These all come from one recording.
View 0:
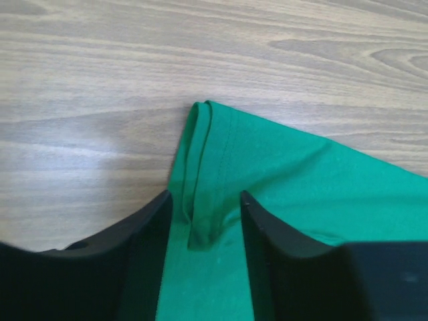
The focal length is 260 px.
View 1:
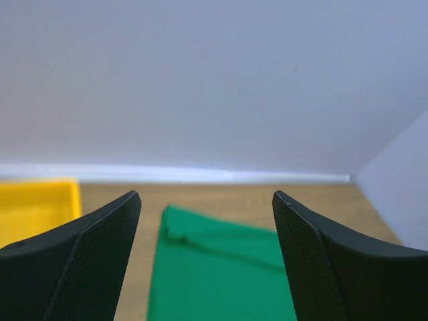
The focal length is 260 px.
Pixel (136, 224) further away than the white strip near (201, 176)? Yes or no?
no
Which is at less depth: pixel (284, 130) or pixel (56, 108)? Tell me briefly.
That's pixel (56, 108).
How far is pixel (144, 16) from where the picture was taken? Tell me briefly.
Around 39.8 cm.
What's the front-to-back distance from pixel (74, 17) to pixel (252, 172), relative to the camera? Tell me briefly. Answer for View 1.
Estimated 42.3 cm.
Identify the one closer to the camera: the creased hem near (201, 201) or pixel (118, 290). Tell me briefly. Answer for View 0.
Going with pixel (118, 290).
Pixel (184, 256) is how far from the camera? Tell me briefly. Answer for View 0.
It's 18.1 cm away.
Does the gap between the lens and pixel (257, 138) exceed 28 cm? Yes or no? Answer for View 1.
yes
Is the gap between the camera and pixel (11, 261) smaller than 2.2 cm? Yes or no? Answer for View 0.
no
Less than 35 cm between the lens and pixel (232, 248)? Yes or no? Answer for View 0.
yes
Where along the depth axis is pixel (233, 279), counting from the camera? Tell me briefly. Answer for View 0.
About 19.8 cm from the camera.
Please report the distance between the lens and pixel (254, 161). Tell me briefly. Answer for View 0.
That's 19.1 cm.
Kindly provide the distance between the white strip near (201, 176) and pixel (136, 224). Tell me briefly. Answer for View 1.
It's about 56.8 cm.
